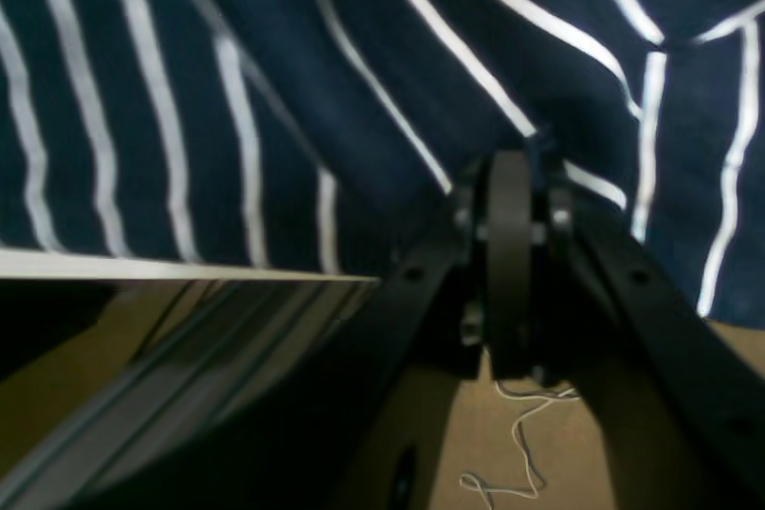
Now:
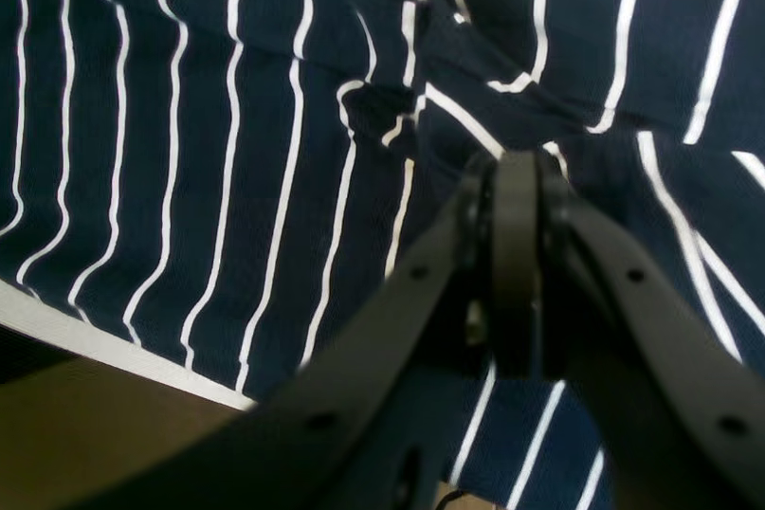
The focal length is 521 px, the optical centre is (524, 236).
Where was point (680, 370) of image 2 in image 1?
on the gripper
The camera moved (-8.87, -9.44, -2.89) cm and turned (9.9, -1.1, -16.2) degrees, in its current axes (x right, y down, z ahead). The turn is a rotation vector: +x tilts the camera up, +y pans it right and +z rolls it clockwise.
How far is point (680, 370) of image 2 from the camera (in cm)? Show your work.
Same point in image 1: it moves with the camera, so can't triangulate
Depth: about 6.4 cm
